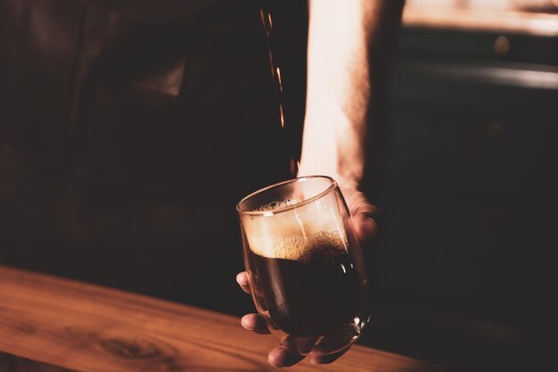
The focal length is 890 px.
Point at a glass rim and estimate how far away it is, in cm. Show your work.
Location: (286, 207)
Edges: (236, 210), (336, 182)
Span in the image = √((336 - 236)² + (210 - 182)²) = 104 px
Actual span ≈ 7.1 cm
Distance = focal length × actual span / span in the image = 890 × 7.1 / 104 = 60.8 cm
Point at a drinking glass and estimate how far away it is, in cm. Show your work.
Location: (306, 265)
Edges: (283, 183), (329, 352)
Span in the image = √((329 - 283)² + (352 - 183)²) = 175 px
Actual span ≈ 11.7 cm
Distance = focal length × actual span / span in the image = 890 × 11.7 / 175 = 59.5 cm
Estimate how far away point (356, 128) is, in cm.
85.9
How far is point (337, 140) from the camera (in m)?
0.842
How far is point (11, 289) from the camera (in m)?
0.784
